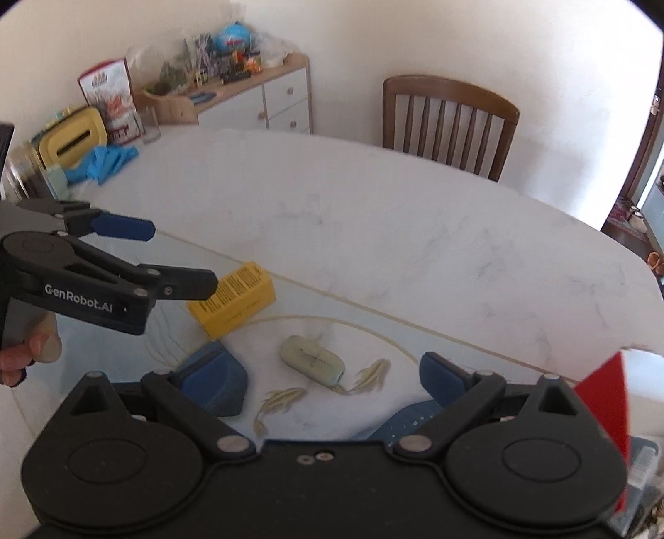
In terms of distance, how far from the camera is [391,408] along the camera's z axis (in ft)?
0.705

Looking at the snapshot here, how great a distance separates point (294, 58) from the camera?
948mm

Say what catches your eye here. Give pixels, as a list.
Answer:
- clear printed mat (374,332)

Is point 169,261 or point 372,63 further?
point 372,63

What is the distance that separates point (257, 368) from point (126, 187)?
44.4 centimetres

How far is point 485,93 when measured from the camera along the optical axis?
0.736 metres

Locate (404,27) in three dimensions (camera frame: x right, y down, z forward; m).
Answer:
(0.260, -0.859, 0.741)

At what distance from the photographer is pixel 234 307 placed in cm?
24.7

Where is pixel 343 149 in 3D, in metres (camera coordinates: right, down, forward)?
(0.027, -0.220, 0.470)

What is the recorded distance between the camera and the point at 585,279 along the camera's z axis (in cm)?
28.4

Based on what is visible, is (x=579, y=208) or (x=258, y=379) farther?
(x=579, y=208)

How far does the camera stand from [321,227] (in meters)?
0.347

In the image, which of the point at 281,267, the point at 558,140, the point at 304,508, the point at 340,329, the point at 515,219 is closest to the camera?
the point at 304,508

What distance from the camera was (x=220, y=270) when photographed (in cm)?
31.0

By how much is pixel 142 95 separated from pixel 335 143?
23.69 inches

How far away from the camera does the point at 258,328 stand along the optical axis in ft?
0.864

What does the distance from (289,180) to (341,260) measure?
0.567 feet

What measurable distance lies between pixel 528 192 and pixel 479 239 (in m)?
0.933
